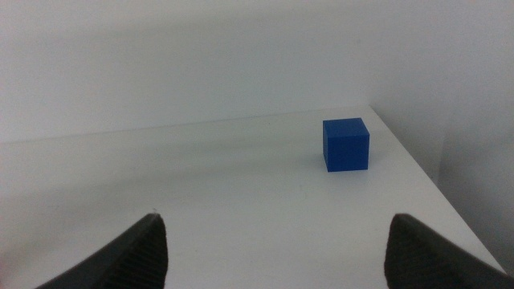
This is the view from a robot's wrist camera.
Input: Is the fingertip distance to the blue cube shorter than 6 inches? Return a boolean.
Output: False
